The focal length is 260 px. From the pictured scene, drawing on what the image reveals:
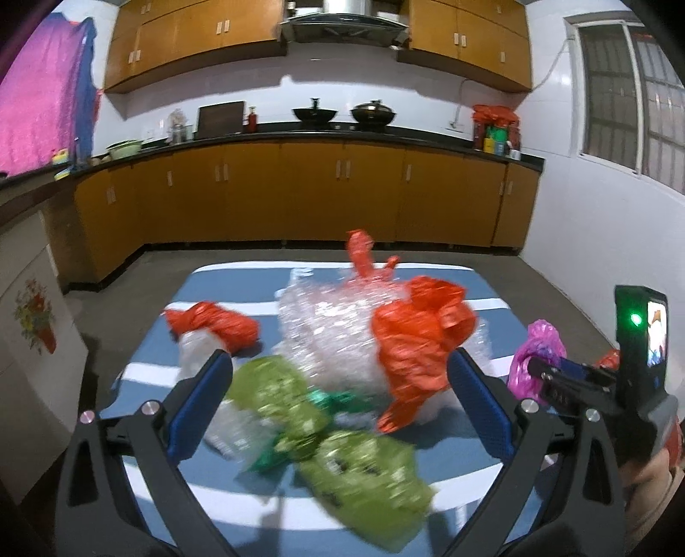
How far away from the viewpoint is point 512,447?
5.5 cm

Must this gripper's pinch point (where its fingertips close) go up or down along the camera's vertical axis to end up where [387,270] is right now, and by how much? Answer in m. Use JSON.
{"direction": "up", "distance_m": 0.045}

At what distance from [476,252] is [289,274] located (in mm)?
1817

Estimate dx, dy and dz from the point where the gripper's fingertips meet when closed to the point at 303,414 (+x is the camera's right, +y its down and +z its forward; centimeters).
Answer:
(-2.4, 5.2, 2.3)

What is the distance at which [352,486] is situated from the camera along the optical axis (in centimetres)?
12.5

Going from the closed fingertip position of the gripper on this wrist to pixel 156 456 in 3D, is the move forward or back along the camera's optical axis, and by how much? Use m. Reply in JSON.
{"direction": "back", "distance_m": 0.087}

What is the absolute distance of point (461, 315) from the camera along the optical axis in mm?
160

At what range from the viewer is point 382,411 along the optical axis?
0.645ft

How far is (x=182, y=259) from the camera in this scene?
1528mm

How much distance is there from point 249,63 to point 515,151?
2222 mm

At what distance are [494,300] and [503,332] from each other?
8.9cm

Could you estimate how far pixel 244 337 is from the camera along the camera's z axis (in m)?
0.262

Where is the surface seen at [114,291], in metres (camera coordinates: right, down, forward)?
(-1.373, 0.071, 1.153)

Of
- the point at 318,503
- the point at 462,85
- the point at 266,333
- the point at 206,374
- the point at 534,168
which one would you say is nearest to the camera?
the point at 206,374

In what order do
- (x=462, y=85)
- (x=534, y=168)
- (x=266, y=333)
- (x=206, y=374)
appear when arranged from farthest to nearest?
1. (x=462, y=85)
2. (x=534, y=168)
3. (x=266, y=333)
4. (x=206, y=374)

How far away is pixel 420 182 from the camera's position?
1527mm

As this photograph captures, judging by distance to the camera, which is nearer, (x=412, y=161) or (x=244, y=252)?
(x=412, y=161)

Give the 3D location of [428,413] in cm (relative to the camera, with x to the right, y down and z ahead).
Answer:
(7.5, 11.4, 19.7)

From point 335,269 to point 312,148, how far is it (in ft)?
3.956

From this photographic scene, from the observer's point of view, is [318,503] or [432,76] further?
[432,76]

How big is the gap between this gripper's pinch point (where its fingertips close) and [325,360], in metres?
0.091

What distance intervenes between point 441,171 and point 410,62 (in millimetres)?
1023

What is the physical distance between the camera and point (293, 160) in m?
1.417

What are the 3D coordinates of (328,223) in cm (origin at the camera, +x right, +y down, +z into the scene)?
(-8.1, -35.8, 163.2)

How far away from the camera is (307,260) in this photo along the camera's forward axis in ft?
5.230

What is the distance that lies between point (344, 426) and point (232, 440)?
0.094 m

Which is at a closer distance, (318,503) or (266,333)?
(318,503)
